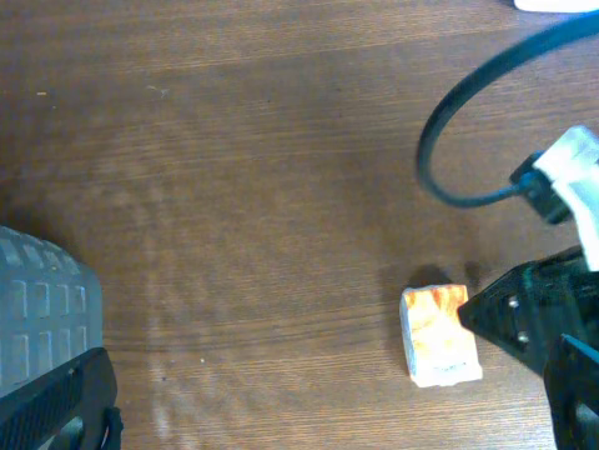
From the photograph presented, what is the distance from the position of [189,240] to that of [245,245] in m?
0.053

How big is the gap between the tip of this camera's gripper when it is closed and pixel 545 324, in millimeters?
179

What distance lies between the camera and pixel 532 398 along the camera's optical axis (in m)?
0.086

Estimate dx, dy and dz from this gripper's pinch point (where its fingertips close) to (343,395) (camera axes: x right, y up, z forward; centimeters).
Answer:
(3.4, -11.0, 24.6)

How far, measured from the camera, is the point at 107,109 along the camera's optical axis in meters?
0.414

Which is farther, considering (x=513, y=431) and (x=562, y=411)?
(x=513, y=431)

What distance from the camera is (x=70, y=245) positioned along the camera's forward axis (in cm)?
39.2

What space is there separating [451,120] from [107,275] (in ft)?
1.149

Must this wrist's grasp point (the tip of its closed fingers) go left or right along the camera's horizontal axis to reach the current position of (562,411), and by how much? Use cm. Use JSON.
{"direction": "right", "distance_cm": 4.9}

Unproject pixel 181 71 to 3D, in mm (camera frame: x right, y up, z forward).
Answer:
(-118, 153, 412)

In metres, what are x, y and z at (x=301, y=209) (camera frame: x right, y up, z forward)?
(0.002, 0.014, 0.373)

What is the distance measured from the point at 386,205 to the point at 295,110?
0.127 metres

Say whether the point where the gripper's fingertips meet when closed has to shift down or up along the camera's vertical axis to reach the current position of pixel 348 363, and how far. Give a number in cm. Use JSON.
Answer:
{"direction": "down", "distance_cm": 8.4}

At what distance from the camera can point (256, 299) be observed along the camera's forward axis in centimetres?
36.3

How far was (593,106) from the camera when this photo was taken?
359mm

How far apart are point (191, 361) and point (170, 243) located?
10.8 centimetres

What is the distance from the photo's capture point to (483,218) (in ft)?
1.157

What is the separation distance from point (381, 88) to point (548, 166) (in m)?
0.198

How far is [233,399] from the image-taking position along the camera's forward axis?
35.1 cm

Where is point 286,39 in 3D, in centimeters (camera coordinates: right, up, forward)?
(-1.3, 18.5, 40.6)

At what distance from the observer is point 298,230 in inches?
14.56

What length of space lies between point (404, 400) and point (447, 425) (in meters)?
0.039

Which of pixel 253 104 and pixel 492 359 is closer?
pixel 492 359

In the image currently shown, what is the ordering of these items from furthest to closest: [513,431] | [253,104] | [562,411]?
[253,104] → [513,431] → [562,411]

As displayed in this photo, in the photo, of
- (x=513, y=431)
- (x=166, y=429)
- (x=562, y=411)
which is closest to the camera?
(x=562, y=411)

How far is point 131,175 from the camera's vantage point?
39.8 cm

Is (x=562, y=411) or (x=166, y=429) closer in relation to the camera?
(x=562, y=411)
